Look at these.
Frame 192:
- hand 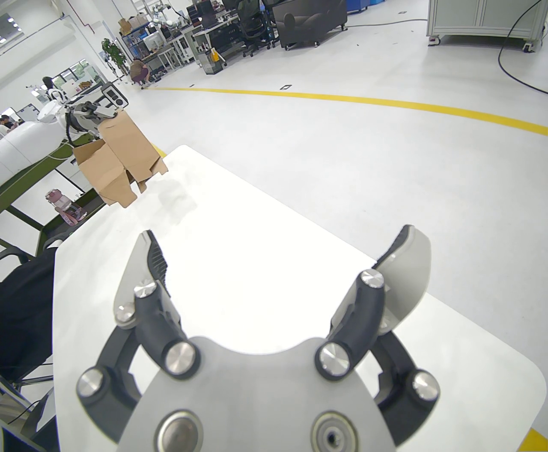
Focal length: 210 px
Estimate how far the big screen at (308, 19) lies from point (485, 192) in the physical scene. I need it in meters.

approximately 2.959 m

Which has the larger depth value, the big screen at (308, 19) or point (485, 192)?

the big screen at (308, 19)

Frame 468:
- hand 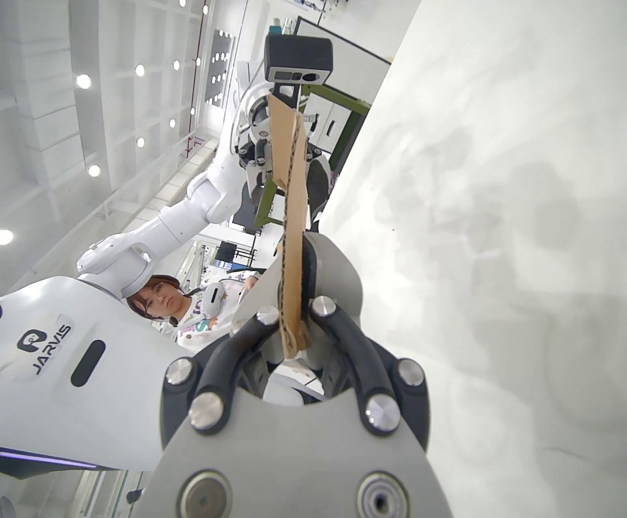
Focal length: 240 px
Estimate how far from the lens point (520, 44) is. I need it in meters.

approximately 0.210 m

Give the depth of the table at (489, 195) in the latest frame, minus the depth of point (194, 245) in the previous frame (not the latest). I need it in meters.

-0.230 m

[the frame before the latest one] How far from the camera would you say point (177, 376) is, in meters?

approximately 0.052 m

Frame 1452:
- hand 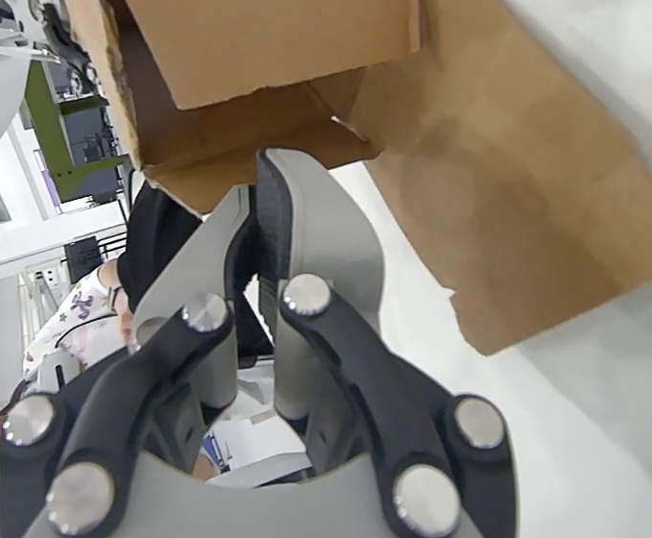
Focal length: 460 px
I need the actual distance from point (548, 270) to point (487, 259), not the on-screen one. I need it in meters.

approximately 0.020 m

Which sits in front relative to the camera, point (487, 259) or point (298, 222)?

point (298, 222)

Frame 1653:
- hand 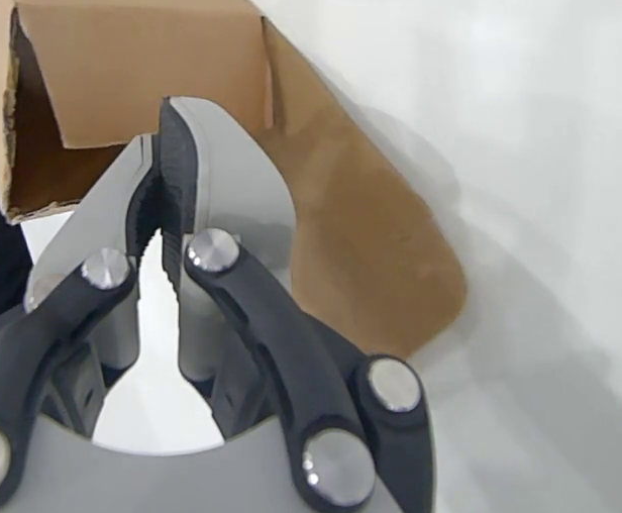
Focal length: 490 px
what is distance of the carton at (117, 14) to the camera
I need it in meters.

approximately 0.115 m

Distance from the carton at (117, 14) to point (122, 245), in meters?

approximately 0.070 m

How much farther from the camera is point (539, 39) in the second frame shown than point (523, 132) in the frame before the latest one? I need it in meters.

0.087 m

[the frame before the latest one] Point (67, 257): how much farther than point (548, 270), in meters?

approximately 4.622 m

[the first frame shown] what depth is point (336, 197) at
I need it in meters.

approximately 1.178 m

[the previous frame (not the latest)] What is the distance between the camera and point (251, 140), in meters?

approximately 0.164 m

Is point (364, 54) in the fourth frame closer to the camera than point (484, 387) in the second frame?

yes

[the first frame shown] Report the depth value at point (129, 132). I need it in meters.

approximately 0.480 m

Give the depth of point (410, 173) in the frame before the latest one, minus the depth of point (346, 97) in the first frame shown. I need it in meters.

-1.643 m

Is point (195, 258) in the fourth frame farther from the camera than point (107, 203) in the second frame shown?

no

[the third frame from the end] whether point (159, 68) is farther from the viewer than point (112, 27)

yes

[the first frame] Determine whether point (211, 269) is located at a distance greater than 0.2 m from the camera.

yes

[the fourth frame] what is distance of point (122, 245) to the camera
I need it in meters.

approximately 0.090 m

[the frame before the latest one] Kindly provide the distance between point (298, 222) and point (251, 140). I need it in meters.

approximately 0.083 m

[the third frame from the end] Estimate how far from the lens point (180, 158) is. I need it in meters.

approximately 5.921 m

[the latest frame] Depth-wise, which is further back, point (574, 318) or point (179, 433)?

point (179, 433)

